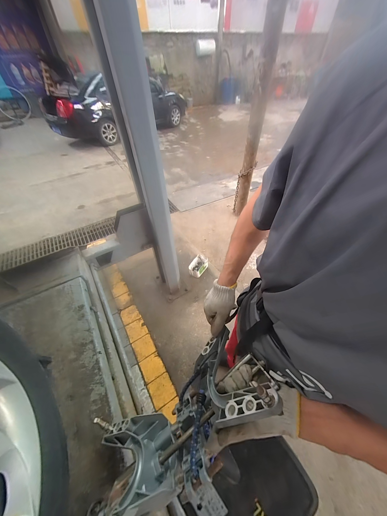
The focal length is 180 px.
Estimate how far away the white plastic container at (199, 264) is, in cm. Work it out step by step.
Endpoints: (205, 257), (191, 275)
Real span ≈ 23.0 cm
Span in pixels = √((205 - 191)² + (275 - 257)²) = 23 px
Depth = focal length × real span / span in pixels = 180 × 23.0 / 23 = 180.0 cm
